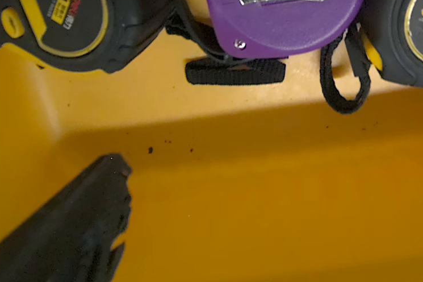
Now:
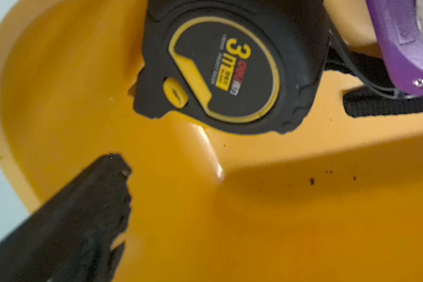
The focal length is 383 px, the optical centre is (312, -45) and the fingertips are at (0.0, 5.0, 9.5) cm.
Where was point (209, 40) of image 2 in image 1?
out of view
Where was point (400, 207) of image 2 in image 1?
[226, 178]
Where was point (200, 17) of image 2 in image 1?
out of view
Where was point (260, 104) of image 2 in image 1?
[90, 39]
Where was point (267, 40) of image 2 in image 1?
out of view
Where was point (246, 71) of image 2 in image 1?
[80, 6]
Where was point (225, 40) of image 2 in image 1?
out of view
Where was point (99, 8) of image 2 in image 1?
out of view
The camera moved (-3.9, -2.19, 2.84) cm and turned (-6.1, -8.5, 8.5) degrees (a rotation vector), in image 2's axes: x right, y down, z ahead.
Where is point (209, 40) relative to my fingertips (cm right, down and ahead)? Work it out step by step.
Match in image 1: out of view, so can't triangulate
Depth by eye ~ 12.0 cm
Right of the camera ~ -3.2 cm
Down from the camera ~ 2.5 cm
Offset = (right, down, depth) - fingertips = (-3.2, 2.5, 12.0) - (0.0, 5.0, 9.5) = (-3.2, -2.5, 2.5) cm
If I closed now, would that point be between the fingertips? no
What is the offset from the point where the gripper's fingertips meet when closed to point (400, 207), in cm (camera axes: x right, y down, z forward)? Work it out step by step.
Match in image 1: (226, 178)
Lens distortion: small
Without the rotation = (226, 178) rotated by (6.1, 8.5, -8.5) degrees = (315, 129)
Parallax in x = 315 - 400 = -85 px
Pixels from centre = 315 - 312 = 3 px
Depth = (focal length * move right - pixels from centre * move ahead) / parallax = (383 * (-3.9) - 3 * 2.84) / (-85) = (-1493.7 - 8.52) / (-85) = -1502.22 / (-85) = 17.7 cm
Right of the camera ~ 4.0 cm
Down from the camera ~ 11.0 cm
Offset = (right, down, depth) - fingertips = (4.0, 11.0, 17.7) - (0.0, 5.0, 9.5) = (4.0, 6.0, 8.2) cm
If I closed now, would that point be between the fingertips? no
